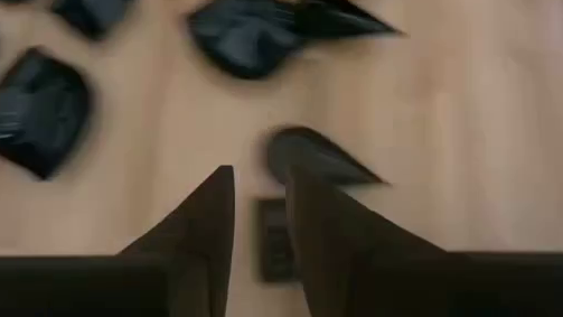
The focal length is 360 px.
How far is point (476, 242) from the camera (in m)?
0.285
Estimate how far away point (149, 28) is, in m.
0.329
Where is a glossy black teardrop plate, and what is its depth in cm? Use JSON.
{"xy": [41, 103], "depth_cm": 27.8}
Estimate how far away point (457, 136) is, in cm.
30.8
